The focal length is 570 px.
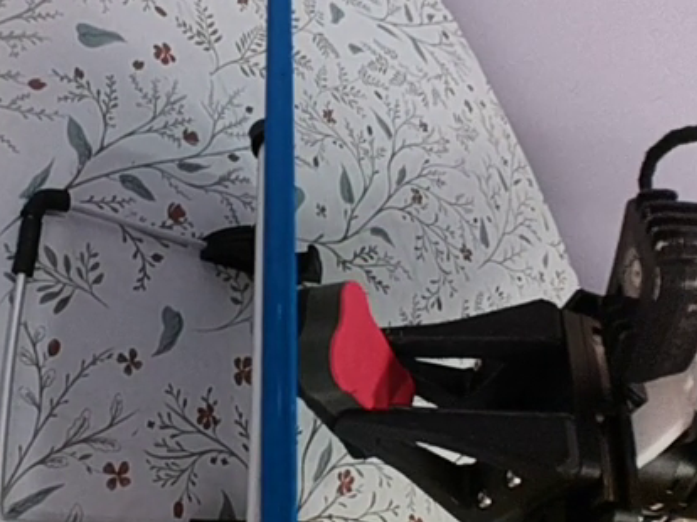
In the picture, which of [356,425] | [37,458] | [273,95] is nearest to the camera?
[273,95]

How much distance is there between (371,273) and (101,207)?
0.200 meters

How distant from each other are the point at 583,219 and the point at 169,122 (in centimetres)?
61.4

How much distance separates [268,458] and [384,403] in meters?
0.118

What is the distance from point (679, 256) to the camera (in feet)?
0.423

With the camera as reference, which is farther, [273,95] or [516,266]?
[516,266]

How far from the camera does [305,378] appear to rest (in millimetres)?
174

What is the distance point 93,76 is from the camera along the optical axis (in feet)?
0.940

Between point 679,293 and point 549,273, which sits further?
point 549,273

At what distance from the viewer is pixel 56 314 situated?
234 mm

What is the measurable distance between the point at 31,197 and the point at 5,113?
4.8 cm

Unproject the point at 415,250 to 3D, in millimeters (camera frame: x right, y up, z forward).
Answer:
(53, 9, 455)

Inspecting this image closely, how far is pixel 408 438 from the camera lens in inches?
7.27

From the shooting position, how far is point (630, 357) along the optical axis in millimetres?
151

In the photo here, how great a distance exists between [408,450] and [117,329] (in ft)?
0.483

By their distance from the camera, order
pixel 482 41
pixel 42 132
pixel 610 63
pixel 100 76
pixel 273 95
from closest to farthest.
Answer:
pixel 273 95 → pixel 42 132 → pixel 100 76 → pixel 610 63 → pixel 482 41

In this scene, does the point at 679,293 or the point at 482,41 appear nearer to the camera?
the point at 679,293

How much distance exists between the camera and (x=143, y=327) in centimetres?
26.5

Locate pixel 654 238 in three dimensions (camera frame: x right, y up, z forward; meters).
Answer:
(0.078, 0.006, 0.133)

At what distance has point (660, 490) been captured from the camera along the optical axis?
20.0cm

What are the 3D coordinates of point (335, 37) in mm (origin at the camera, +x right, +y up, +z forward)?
(-8, 195, 478)

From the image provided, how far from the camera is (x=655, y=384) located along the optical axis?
0.174 meters

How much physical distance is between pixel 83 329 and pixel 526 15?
696 millimetres
